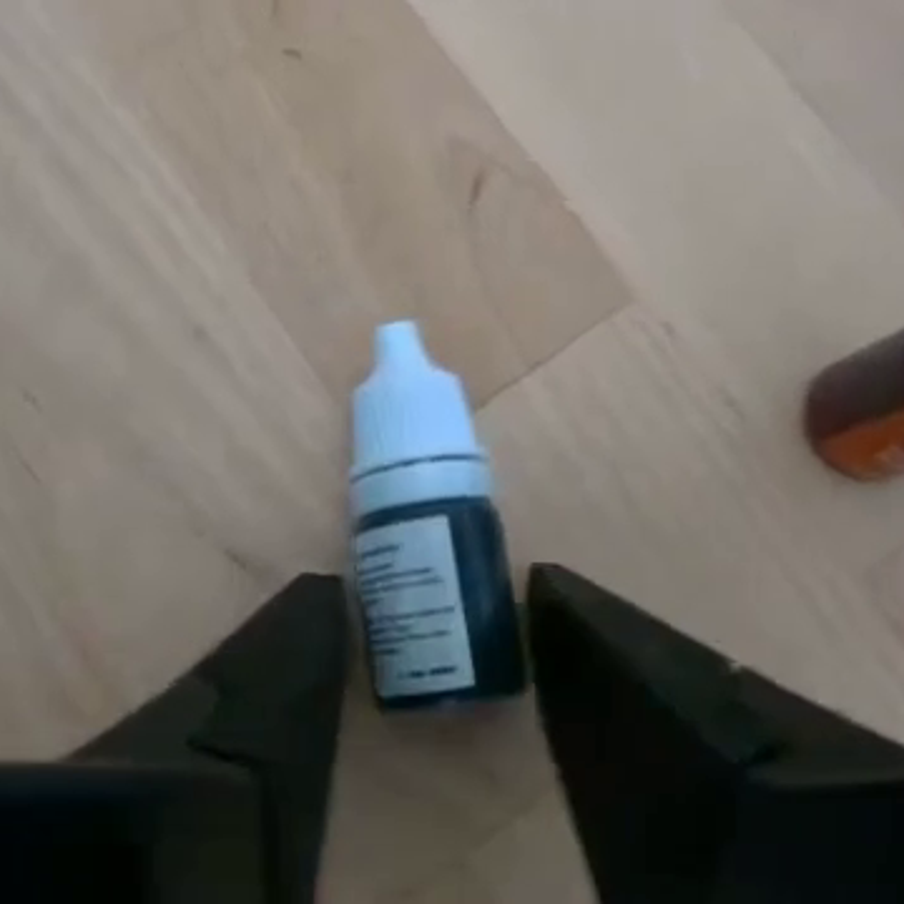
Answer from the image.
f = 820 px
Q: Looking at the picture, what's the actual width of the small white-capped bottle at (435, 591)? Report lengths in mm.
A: Approx. 16 mm
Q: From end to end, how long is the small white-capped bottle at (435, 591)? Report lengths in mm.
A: Approx. 47 mm
